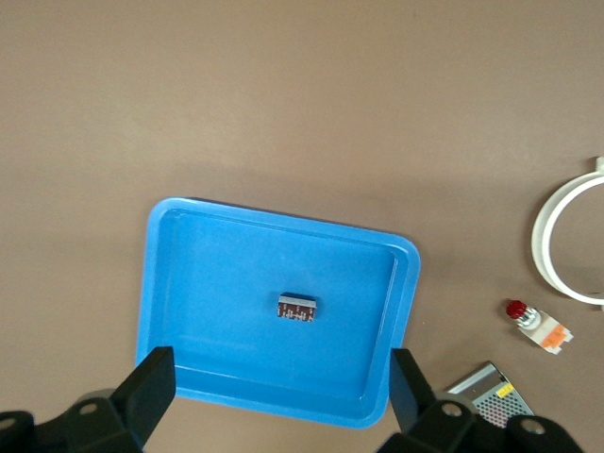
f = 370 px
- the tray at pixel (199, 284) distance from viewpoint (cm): 48
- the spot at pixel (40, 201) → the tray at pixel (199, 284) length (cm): 23
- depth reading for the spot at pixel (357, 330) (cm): 49
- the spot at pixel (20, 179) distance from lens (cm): 47
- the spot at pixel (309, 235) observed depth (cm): 47
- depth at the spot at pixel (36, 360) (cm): 51
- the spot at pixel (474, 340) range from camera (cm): 49
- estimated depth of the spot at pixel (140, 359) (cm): 47
